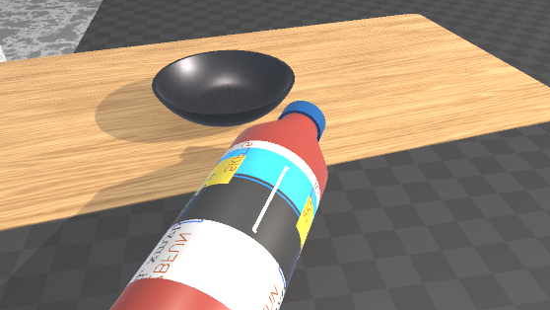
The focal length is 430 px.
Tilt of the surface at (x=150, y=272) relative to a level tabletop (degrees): 28 degrees
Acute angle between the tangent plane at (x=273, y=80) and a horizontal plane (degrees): 49 degrees
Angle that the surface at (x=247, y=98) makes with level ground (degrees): 0 degrees
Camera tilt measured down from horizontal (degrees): 36 degrees
